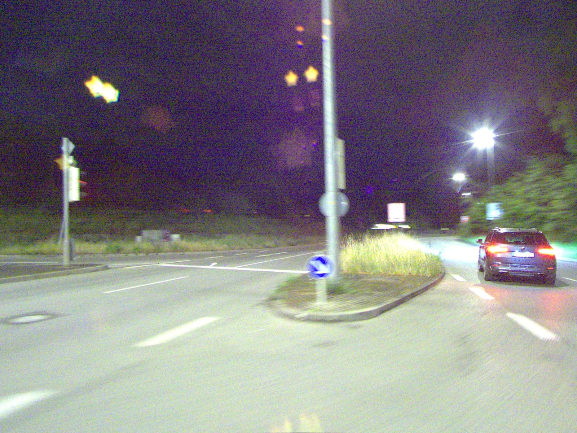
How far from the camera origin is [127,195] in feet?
105

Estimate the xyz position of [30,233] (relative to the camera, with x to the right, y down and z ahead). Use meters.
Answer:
(-16.73, 1.05, 23.90)

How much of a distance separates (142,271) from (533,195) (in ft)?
89.9

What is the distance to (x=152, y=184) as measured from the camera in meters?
33.5

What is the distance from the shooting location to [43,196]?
2917 cm

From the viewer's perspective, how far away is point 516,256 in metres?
9.36

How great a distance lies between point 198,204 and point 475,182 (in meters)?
52.7

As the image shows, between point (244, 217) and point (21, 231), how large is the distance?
1797 centimetres

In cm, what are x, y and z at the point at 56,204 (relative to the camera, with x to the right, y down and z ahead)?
(-1673, -81, 2645)

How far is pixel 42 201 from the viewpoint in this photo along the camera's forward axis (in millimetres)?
26422

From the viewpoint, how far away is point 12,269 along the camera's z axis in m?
10.6

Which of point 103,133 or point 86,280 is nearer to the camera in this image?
point 86,280

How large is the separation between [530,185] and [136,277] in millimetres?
29863

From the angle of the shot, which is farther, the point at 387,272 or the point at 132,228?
the point at 132,228

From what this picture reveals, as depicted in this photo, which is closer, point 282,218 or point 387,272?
point 387,272

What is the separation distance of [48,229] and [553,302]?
27825 millimetres

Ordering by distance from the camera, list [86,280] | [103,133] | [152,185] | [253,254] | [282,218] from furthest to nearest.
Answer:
[103,133] > [282,218] > [152,185] > [253,254] > [86,280]

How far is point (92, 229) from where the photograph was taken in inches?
1018

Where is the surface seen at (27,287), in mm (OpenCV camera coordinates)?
(-6042, 1588, 8512)

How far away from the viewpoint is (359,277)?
9309mm

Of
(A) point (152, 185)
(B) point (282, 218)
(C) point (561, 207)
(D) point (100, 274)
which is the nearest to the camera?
(D) point (100, 274)

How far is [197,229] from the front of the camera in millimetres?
30644

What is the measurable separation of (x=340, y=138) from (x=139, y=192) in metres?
28.5
